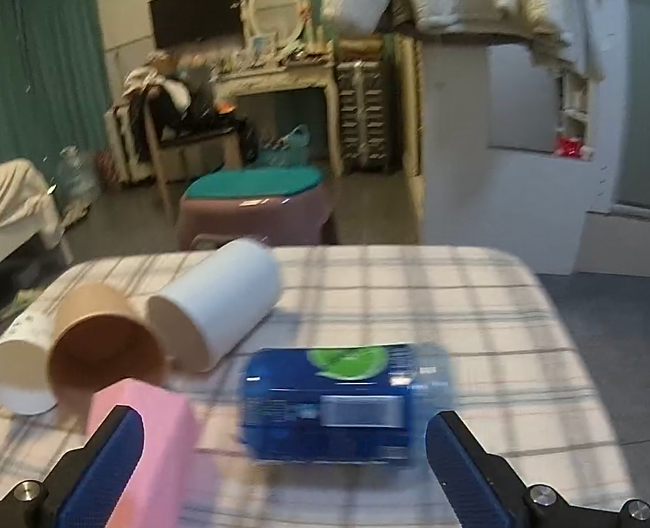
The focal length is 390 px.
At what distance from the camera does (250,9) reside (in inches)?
87.33

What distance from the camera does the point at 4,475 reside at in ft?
0.599

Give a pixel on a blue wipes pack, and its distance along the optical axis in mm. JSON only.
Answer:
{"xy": [344, 405], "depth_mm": 176}

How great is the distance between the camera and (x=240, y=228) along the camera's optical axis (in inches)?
30.30

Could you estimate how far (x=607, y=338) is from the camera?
98.4 centimetres

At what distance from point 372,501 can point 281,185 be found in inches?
27.69

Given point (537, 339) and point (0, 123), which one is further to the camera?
point (0, 123)

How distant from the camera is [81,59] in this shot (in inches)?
100.86

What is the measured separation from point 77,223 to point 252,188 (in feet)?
6.579

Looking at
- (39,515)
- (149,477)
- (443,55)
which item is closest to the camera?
(39,515)

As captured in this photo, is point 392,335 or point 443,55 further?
point 443,55

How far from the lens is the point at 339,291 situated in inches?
14.54

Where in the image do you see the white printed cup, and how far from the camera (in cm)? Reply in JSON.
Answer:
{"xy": [19, 367], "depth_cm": 22.8}

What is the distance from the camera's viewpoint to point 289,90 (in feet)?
7.698

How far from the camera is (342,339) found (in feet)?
1.019

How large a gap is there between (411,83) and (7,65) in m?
3.414

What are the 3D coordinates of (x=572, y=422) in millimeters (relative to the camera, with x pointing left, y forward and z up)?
(-173, 211, -101)

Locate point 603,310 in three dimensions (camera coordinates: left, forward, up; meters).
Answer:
(-0.979, 1.098, -0.130)

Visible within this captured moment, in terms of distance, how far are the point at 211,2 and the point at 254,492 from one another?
9.674 ft

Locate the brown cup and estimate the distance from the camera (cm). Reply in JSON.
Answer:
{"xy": [104, 345], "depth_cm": 29.1}
